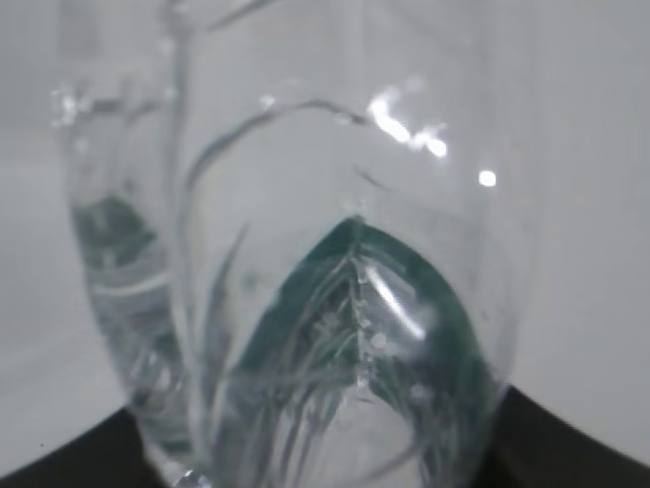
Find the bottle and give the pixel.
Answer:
(334, 306)

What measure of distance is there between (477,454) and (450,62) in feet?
1.022

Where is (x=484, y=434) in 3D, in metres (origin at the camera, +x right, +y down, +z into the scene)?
(0.022, 0.030, 0.071)

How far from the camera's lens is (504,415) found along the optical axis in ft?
0.249

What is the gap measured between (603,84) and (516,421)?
34.8 cm

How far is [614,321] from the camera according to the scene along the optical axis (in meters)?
0.361

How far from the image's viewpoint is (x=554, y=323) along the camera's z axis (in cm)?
36.9

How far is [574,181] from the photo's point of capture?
14.10 inches

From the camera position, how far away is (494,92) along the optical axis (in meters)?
0.341

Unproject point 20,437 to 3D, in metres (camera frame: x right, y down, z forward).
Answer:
(-0.130, 0.090, 0.213)

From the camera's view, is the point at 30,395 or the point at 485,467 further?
the point at 30,395

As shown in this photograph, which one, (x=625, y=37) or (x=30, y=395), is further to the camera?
(x=625, y=37)

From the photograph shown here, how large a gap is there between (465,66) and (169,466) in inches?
12.89

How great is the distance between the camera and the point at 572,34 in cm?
35.0

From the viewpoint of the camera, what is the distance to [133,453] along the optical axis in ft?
0.218

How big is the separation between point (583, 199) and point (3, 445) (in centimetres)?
36.7

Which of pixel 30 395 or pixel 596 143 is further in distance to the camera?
pixel 596 143

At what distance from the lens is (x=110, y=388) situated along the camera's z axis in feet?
0.877
